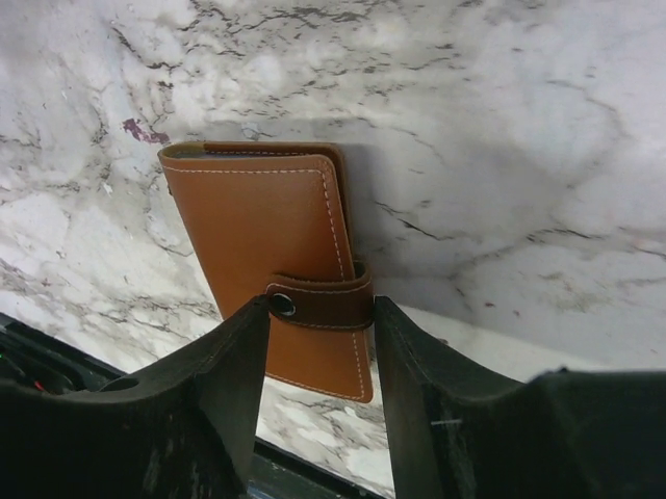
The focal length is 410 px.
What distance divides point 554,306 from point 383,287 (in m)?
0.058

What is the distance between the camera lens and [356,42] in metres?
0.112

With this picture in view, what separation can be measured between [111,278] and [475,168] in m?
0.226

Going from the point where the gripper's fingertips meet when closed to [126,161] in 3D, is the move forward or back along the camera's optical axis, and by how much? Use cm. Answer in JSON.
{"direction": "forward", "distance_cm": 3.4}

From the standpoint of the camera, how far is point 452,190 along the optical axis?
0.122 meters

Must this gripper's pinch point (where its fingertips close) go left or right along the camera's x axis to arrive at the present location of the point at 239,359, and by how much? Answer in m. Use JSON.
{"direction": "left", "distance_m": 0.018}

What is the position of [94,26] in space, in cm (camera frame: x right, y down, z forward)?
(-9.0, -8.4, 14.9)

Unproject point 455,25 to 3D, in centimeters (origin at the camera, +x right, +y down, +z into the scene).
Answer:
(2.9, -5.6, 9.9)

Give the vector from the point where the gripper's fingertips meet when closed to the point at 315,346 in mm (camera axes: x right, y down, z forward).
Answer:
(-2, 18, 12)

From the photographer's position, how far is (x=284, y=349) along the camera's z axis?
0.557 ft

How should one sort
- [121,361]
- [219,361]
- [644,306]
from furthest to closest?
1. [121,361]
2. [644,306]
3. [219,361]

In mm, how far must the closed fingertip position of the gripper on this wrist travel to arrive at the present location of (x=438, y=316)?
44

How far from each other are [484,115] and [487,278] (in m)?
0.053

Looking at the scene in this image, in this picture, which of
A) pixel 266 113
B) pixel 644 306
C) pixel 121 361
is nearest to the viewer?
pixel 644 306

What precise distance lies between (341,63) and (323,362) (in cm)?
11.0

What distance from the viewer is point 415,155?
0.121 meters

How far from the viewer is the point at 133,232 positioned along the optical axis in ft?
0.693

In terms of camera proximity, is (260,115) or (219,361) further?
(260,115)

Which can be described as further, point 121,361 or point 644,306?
point 121,361

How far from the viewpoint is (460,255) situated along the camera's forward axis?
133mm

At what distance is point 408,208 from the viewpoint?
0.433 ft

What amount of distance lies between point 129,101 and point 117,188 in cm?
5.2

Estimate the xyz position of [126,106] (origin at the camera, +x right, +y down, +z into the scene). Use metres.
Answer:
(-0.085, -0.059, 0.164)

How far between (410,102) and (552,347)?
0.093 meters

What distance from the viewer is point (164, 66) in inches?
5.70

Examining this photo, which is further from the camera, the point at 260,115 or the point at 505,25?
the point at 260,115

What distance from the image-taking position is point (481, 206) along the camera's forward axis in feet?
0.396
